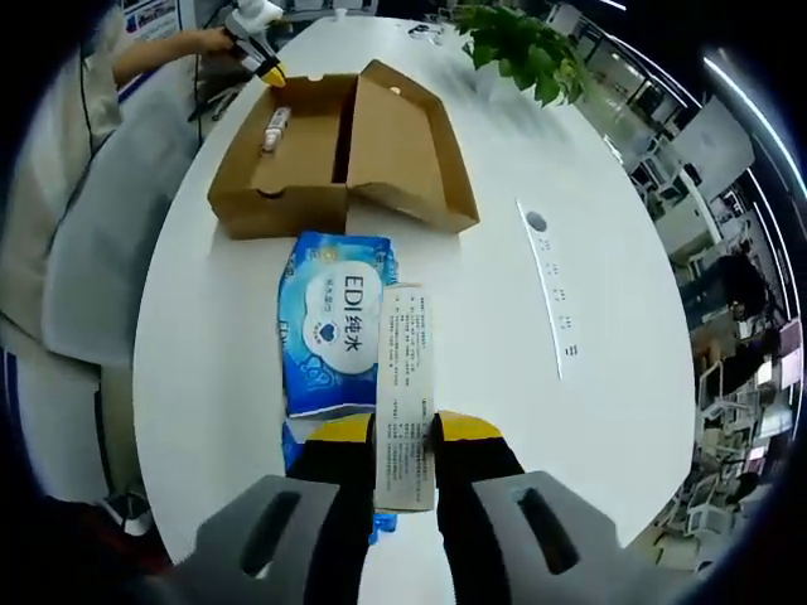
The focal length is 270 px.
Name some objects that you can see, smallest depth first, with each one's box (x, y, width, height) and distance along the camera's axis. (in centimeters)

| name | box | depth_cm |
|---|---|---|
| blue wet wipes pack | [279, 232, 117, 184] | 25.0 |
| brown cardboard box | [208, 60, 271, 178] | 28.9 |
| white tube | [261, 107, 30, 47] | 32.6 |

